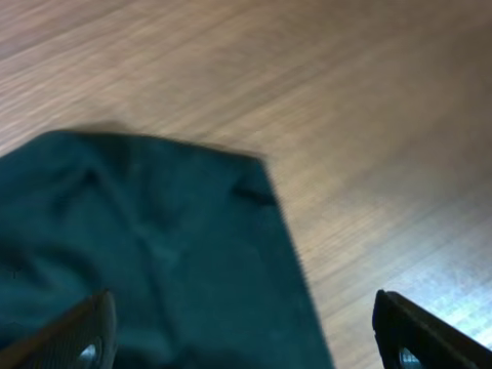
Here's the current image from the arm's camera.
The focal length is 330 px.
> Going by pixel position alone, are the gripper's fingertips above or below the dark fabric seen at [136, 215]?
Below
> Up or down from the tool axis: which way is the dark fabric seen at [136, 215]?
Down
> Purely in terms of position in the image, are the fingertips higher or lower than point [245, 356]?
Higher
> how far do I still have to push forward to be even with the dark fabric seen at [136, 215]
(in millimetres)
About 147 millimetres
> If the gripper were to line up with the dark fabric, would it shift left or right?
Left
